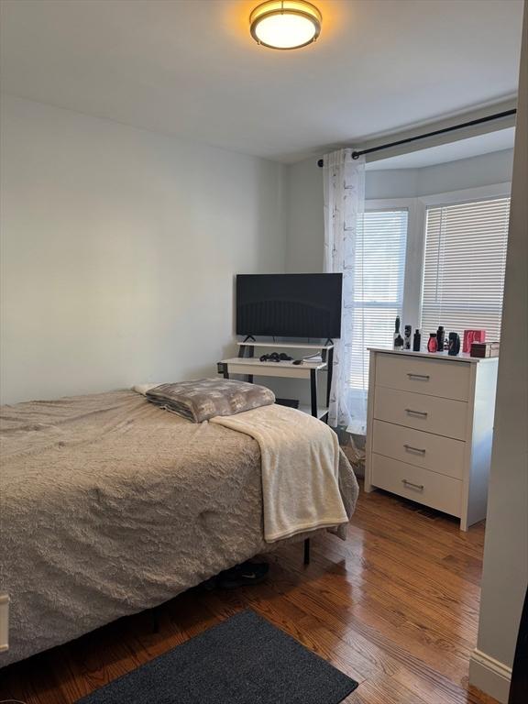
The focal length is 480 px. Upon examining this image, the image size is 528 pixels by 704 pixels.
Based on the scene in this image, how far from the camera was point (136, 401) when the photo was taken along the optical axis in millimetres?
2814

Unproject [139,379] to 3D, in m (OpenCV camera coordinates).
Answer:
(-0.88, 0.19, 3.41)

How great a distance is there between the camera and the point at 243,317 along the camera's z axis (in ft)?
12.7

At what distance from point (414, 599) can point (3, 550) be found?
1.67m

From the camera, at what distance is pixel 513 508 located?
1.54 m

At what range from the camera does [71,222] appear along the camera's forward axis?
3029mm

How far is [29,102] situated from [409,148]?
239 centimetres

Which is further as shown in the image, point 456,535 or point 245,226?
point 245,226

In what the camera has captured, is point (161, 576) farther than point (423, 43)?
No

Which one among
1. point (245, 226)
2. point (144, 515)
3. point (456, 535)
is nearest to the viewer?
point (144, 515)

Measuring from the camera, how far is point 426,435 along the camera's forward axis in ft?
9.77

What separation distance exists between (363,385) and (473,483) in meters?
1.13

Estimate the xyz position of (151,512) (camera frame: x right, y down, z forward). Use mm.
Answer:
(-417, 598, 1783)

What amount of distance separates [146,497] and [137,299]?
1885mm

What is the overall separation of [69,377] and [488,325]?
9.27 feet

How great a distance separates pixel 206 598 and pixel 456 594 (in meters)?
1.12

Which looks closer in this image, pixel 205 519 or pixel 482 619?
pixel 482 619

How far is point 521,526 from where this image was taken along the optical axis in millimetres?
1526

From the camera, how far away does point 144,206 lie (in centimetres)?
334

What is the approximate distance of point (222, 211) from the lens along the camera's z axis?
12.3 ft

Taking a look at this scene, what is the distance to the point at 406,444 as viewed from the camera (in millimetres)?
3092

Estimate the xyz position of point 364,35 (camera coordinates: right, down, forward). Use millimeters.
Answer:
(435, -1372, 2080)

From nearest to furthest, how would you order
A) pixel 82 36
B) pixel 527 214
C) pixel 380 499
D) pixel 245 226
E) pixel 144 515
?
pixel 527 214 < pixel 144 515 < pixel 82 36 < pixel 380 499 < pixel 245 226
